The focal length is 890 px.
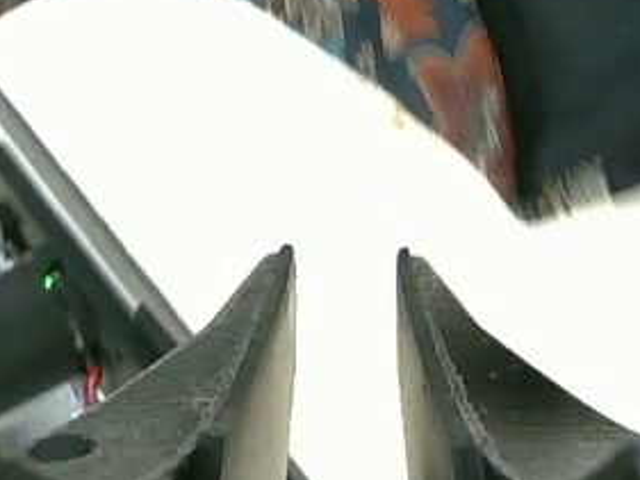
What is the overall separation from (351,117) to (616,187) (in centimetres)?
8.0

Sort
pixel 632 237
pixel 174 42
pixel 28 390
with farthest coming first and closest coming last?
pixel 28 390, pixel 174 42, pixel 632 237

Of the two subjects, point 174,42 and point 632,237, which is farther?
point 174,42

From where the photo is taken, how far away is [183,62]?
0.271 m

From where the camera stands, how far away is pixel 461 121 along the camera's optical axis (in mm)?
164

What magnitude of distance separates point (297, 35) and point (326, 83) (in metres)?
0.017

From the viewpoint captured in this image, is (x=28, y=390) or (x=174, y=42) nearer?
(x=174, y=42)

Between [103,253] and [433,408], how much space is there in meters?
0.322

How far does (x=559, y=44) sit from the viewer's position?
0.477 ft

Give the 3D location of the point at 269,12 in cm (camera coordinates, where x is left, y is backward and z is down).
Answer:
(1.2, -20.8, -5.4)

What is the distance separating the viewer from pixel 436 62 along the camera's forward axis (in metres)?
0.164

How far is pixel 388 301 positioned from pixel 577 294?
66mm

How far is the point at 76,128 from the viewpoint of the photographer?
371mm

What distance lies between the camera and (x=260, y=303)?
0.120m

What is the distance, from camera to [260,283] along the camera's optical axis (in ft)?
0.428

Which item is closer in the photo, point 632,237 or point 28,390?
point 632,237

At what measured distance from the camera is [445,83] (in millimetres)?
164

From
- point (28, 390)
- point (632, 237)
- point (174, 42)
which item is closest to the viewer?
point (632, 237)

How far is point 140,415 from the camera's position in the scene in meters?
0.086

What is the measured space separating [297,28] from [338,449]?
147 millimetres

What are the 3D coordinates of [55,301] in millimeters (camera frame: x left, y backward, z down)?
(122, -422, 28)

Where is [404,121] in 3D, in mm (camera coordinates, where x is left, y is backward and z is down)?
(-19, -196, -26)
